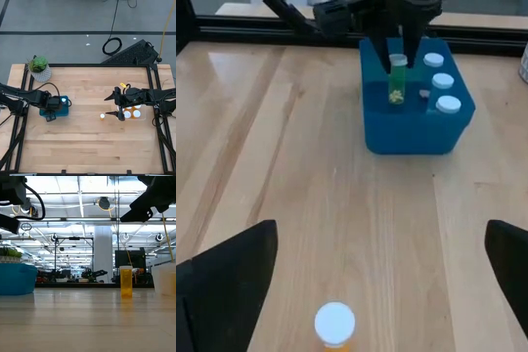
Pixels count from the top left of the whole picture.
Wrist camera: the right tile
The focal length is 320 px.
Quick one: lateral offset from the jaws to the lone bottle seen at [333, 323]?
left 0.8 inches
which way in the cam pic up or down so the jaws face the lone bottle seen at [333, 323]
down
